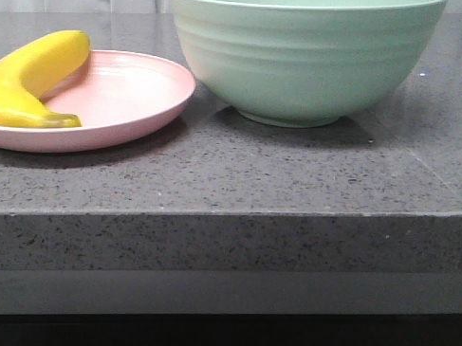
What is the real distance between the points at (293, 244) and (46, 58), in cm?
24.4
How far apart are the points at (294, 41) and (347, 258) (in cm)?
12.8
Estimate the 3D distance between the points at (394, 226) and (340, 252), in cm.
3.2
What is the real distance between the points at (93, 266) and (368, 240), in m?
0.153
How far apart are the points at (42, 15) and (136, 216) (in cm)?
68.3
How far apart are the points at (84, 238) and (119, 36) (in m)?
0.644
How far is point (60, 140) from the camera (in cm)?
28.3
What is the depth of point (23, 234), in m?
0.255
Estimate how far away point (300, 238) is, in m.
0.255
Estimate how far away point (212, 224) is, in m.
0.251
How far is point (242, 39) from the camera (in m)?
0.290
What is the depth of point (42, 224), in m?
0.252
